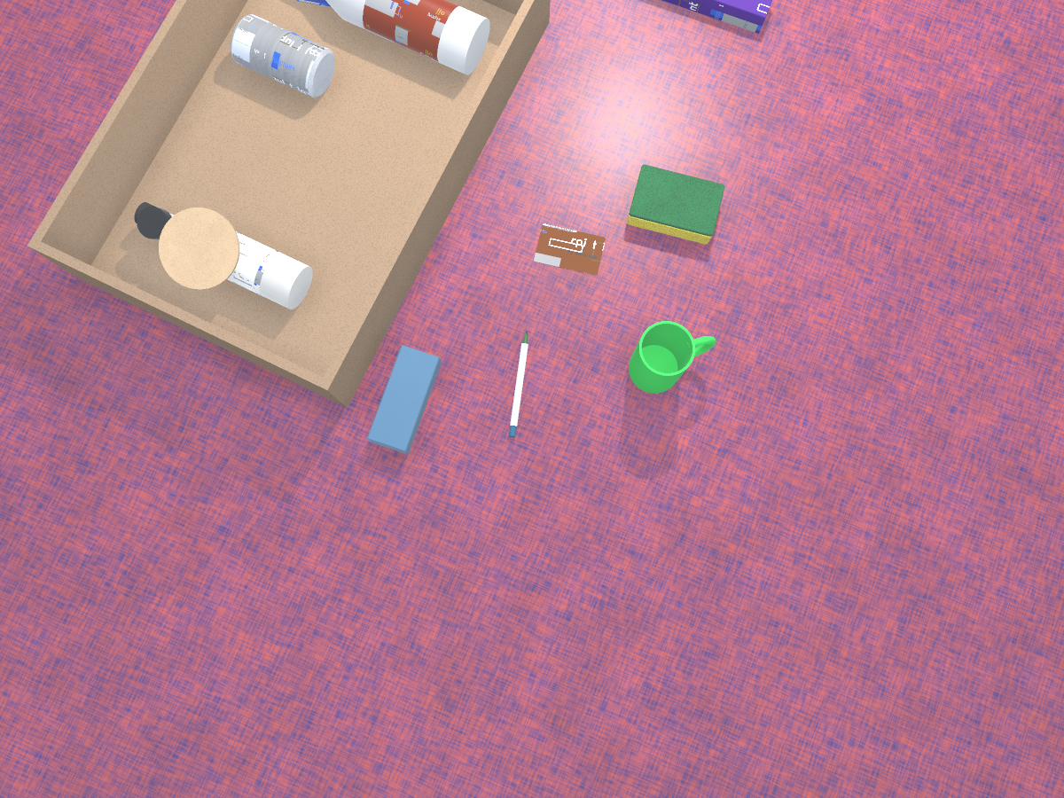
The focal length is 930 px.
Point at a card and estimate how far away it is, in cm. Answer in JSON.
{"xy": [569, 249], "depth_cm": 122.0}
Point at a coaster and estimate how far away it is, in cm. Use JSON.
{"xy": [199, 248], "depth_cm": 114.7}
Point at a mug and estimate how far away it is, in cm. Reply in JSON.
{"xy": [664, 355], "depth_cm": 119.2}
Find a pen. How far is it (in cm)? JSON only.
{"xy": [519, 387], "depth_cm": 117.8}
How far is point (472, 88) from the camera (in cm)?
125.8
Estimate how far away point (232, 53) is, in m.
1.215
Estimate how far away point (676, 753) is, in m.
1.109
